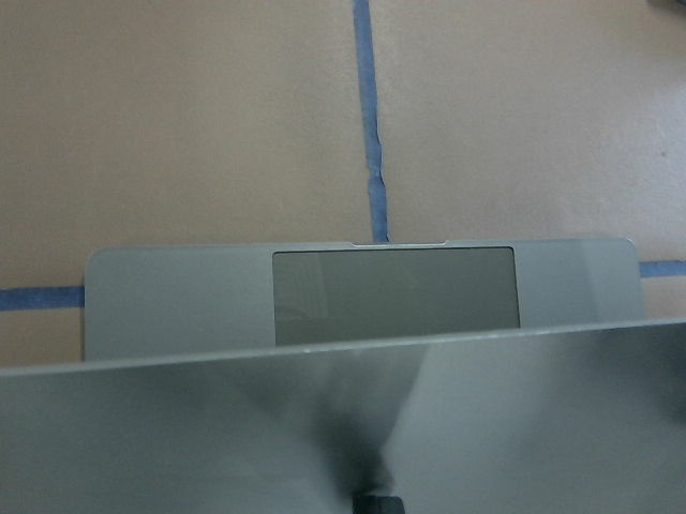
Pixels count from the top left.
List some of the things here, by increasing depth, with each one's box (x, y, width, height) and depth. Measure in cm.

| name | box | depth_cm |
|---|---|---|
| blue tape | [0, 286, 85, 26] | 23.1 |
| blue tape | [354, 0, 35, 242] | 28.2 |
| blue tape | [640, 260, 46, 18] | 31.9 |

